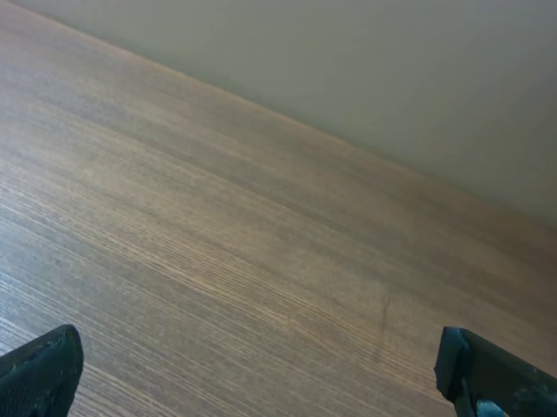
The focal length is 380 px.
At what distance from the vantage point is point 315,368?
0.27 m

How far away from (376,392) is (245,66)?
49.5 centimetres

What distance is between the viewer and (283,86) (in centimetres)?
59.2

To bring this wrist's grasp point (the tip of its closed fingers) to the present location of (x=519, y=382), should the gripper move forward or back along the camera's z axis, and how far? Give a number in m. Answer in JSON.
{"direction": "back", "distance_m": 0.025}

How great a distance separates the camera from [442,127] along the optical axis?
1.858ft

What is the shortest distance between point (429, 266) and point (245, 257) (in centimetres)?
20.7

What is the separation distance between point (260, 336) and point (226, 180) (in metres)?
0.19

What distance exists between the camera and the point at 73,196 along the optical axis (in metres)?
0.32

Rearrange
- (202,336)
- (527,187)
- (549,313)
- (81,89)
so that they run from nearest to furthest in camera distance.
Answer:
(202,336) → (549,313) → (81,89) → (527,187)

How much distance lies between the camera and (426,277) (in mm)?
391

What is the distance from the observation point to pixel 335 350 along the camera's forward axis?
28.6 cm

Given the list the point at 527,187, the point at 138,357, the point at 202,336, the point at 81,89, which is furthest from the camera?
the point at 527,187

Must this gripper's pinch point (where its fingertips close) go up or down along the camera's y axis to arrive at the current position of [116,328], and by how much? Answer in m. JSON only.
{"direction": "down", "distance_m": 0.044}

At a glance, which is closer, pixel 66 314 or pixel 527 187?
pixel 66 314

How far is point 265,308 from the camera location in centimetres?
29.4

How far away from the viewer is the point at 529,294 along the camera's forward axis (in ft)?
1.41

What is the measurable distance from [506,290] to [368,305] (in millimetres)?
192

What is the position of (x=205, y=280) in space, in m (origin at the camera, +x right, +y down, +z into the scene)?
(-0.058, 0.057, 0.296)

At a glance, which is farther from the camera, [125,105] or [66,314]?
[125,105]

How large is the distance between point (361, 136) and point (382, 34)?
5.94 inches

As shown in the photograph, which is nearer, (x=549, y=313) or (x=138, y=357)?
(x=138, y=357)

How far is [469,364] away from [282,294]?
23.3cm

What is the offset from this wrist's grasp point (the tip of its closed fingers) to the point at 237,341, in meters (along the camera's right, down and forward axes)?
(-0.026, 0.059, 0.170)

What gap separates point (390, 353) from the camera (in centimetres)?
30.0

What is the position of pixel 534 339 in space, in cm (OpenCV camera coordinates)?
(24.7, 12.7, 37.0)

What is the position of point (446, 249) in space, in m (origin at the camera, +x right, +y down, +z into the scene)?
(0.196, 0.048, 0.446)

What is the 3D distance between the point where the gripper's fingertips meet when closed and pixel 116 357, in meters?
0.17
